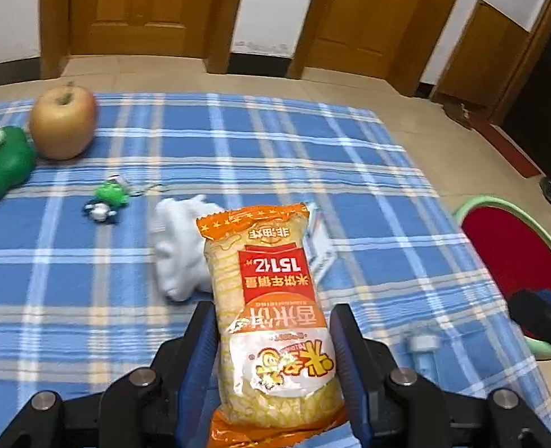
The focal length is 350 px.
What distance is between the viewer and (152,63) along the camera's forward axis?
64.58 inches

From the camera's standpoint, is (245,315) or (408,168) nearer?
(245,315)

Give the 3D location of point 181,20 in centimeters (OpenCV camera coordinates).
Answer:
(-51.1, -110.1, 159.7)

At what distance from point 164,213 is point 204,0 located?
1.82 metres

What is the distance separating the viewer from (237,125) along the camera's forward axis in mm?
371

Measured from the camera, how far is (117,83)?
1432 millimetres

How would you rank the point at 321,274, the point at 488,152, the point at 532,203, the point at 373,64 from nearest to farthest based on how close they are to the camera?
the point at 321,274 < the point at 532,203 < the point at 488,152 < the point at 373,64

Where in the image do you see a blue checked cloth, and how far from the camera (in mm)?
[1,301], 174 mm

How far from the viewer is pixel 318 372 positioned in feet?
0.33

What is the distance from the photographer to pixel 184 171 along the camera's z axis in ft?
0.99

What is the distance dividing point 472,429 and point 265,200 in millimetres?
254

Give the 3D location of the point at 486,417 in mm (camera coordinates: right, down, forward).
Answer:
(50, 46, 62)

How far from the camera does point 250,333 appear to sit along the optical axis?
10.4 cm

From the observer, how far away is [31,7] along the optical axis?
1.06m

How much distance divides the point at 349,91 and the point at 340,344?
2.08m

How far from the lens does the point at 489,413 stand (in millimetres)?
60

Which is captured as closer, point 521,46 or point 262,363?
point 262,363

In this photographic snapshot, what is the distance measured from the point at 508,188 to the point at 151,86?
2.02 metres

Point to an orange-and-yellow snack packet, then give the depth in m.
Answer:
[269, 329], 0.106 m
